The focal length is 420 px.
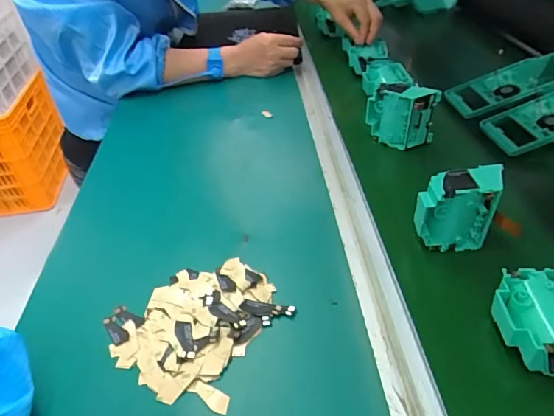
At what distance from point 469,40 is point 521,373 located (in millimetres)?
1002

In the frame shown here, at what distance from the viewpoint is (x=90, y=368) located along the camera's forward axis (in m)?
0.342

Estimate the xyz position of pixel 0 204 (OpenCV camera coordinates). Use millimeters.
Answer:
(-1039, -12, 1592)

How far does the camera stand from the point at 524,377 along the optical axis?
0.324 meters

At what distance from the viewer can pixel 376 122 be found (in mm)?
585

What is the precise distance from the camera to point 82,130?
2.882 feet

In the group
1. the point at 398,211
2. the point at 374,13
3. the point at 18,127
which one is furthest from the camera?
the point at 18,127

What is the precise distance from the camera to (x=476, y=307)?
1.221 ft

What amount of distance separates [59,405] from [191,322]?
0.111 meters

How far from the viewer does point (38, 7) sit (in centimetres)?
61.1

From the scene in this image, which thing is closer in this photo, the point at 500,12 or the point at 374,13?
the point at 374,13

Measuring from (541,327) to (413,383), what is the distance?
10.2 cm

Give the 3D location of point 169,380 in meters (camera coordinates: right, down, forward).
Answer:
(-0.081, 0.130, 0.320)

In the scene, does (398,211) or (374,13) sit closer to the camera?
(398,211)

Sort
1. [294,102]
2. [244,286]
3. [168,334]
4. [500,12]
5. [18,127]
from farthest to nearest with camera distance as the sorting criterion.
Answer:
[18,127] > [500,12] > [294,102] > [244,286] > [168,334]

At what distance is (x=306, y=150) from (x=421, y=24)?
727 mm

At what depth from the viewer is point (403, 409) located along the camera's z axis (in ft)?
0.977

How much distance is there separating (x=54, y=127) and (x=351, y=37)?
1.459 meters

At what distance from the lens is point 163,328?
35.3cm

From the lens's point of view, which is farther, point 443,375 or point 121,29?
point 121,29

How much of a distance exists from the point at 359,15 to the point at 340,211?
17.87 inches

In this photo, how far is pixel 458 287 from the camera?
39.3 cm

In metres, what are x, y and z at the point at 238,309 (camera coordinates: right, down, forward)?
(-0.033, 0.087, 0.364)
